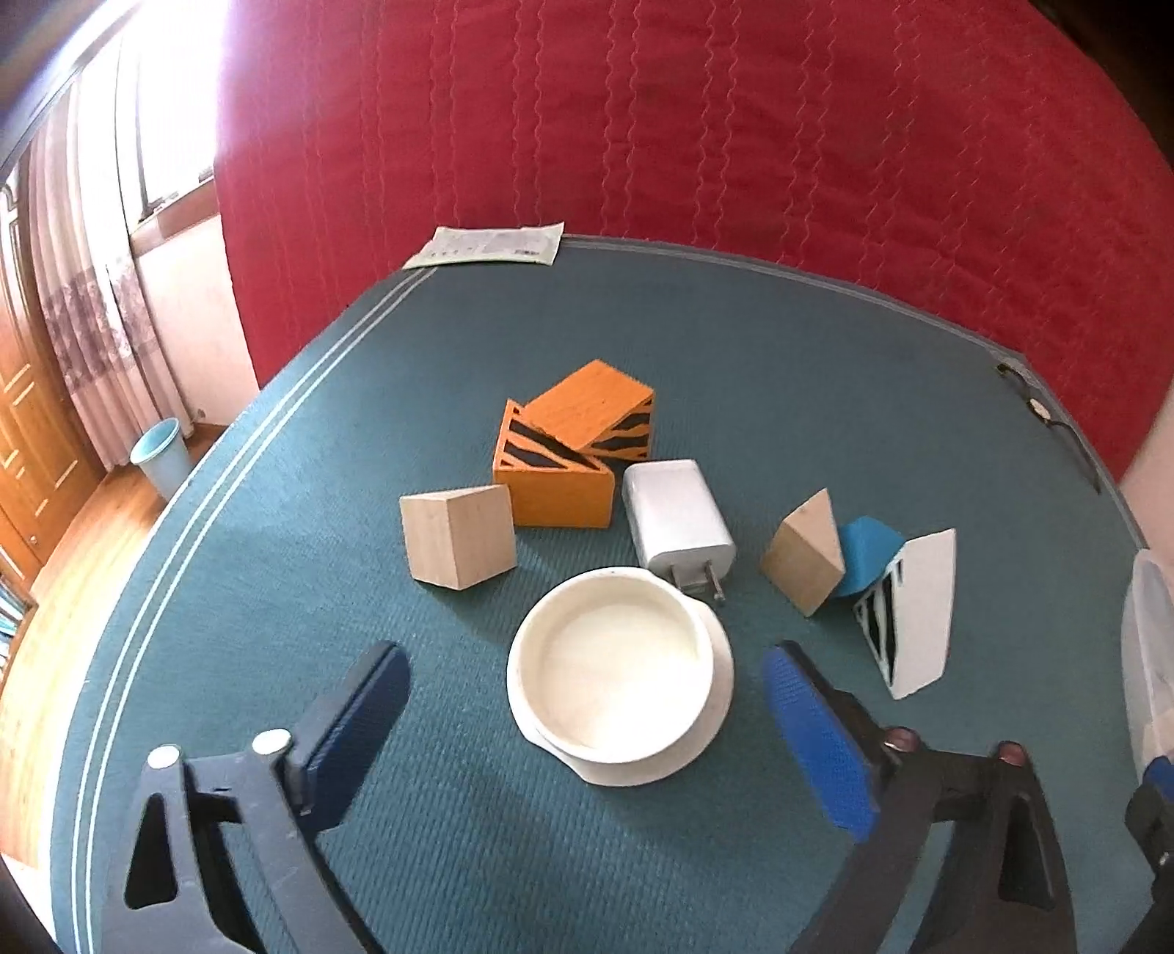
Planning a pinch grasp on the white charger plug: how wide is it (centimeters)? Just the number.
3.2

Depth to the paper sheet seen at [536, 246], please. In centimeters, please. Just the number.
37.8

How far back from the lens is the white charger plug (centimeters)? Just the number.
14.1

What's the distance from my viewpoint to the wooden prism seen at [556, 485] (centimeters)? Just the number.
15.5

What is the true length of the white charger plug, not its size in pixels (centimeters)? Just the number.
4.8

